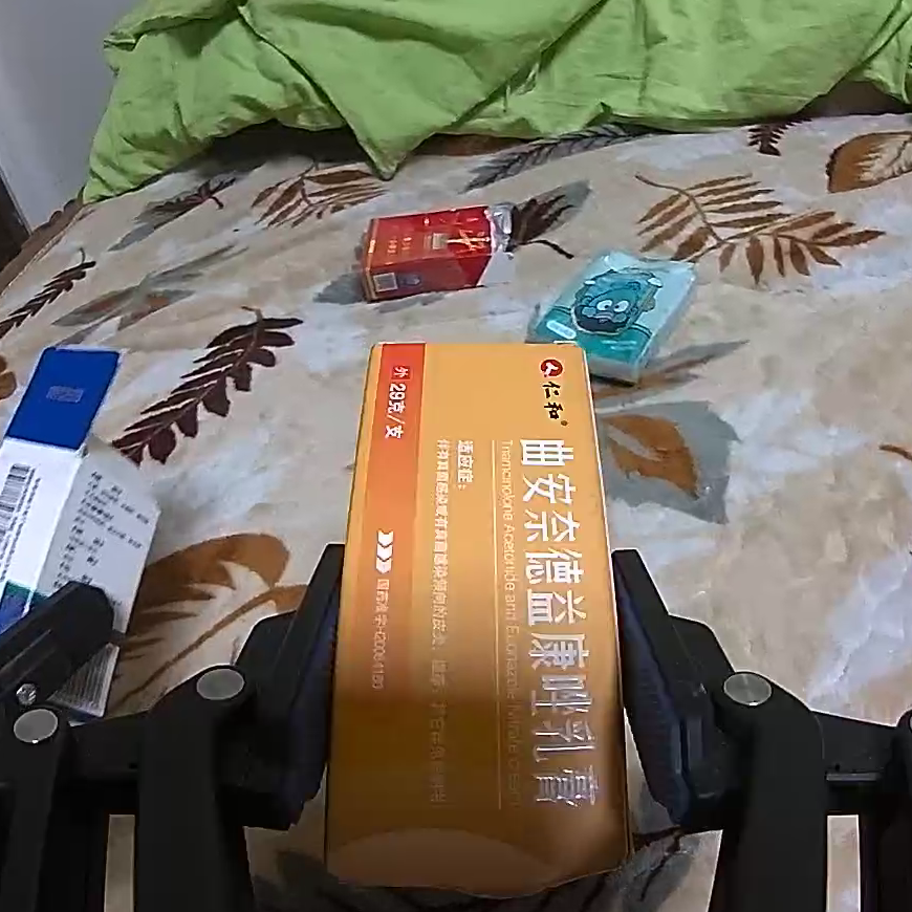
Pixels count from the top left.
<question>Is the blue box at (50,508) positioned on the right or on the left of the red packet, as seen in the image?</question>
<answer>left</answer>
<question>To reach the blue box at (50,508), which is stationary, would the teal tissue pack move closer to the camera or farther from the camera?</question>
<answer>closer</answer>
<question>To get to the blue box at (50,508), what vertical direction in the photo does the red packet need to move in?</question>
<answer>down</answer>
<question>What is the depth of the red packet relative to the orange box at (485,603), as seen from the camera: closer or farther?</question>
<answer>farther</answer>
